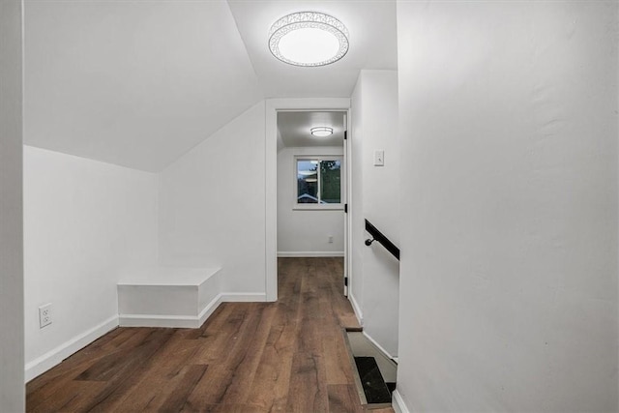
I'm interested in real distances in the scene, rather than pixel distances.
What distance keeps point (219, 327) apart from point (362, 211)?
146 cm

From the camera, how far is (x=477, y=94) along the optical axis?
772mm

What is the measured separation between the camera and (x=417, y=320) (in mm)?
1193

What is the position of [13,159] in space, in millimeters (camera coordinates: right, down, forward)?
(-461, -74, 460)

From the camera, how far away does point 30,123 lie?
1.45m

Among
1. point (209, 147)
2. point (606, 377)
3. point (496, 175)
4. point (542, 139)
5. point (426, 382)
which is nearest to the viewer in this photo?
point (606, 377)

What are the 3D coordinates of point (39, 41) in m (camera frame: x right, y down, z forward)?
(-1.05, -0.64, 1.15)

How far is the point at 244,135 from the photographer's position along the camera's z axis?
2.95 meters

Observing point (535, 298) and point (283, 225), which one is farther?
point (283, 225)

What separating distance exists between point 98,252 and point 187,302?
725mm

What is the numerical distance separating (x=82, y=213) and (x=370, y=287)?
2.11m

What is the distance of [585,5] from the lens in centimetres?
47

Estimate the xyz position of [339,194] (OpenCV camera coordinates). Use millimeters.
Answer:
(603, -230, 5863)

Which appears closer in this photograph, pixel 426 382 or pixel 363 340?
pixel 426 382

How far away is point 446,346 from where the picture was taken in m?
0.94

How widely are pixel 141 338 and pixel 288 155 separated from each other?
4.23 m

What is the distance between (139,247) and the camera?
265 centimetres

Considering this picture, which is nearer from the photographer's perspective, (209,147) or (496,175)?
(496,175)

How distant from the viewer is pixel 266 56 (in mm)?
2154

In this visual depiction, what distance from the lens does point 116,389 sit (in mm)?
1530

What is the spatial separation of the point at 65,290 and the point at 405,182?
6.89 ft

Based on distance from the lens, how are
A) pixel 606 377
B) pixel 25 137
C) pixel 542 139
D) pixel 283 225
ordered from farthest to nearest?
pixel 283 225, pixel 25 137, pixel 542 139, pixel 606 377

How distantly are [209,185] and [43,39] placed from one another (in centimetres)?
186
